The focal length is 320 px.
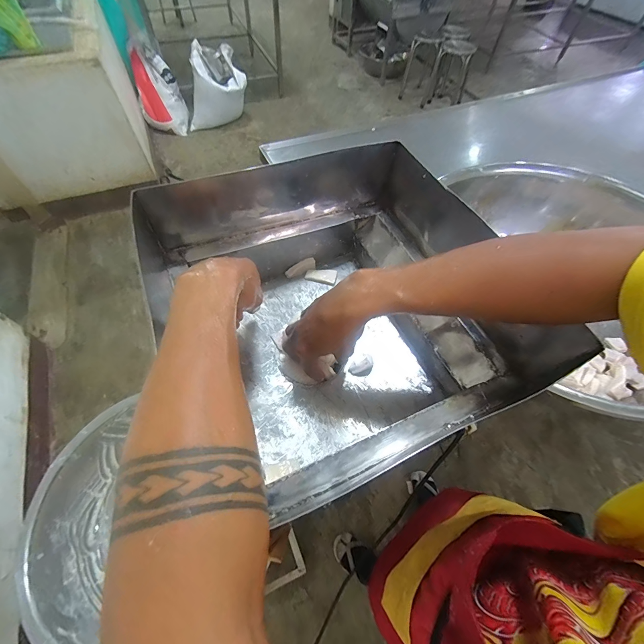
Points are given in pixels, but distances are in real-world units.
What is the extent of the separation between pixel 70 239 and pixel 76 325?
0.642 metres

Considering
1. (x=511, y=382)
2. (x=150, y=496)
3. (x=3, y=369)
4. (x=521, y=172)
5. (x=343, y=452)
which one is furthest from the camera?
(x=3, y=369)

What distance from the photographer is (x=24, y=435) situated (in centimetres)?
123.1

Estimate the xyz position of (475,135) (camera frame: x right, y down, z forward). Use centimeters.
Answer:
(76.7, -93.0, 157.6)

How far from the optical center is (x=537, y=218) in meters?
0.818

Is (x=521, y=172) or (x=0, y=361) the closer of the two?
(x=521, y=172)

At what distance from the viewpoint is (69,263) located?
6.090 ft

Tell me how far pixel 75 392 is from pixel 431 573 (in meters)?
1.631

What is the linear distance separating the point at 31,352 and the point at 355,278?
1772 mm

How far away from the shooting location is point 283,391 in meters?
0.430

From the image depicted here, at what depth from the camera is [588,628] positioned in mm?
242

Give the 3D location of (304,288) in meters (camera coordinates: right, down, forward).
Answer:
(-0.029, -0.055, 0.517)

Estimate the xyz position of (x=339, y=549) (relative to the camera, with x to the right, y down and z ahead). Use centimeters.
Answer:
(6.4, 81.6, 113.3)

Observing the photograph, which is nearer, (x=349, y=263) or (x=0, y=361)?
(x=349, y=263)

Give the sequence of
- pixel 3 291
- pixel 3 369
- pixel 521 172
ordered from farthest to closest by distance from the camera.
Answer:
pixel 3 291 → pixel 3 369 → pixel 521 172

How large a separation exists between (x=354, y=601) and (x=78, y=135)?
8.403ft

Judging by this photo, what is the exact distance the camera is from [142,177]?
2015mm

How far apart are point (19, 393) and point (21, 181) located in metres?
1.336

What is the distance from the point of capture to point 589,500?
1.241 m

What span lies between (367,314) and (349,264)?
258mm

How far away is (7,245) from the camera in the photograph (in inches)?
74.45

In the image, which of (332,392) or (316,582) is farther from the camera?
(316,582)

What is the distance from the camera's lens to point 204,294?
10.08 inches
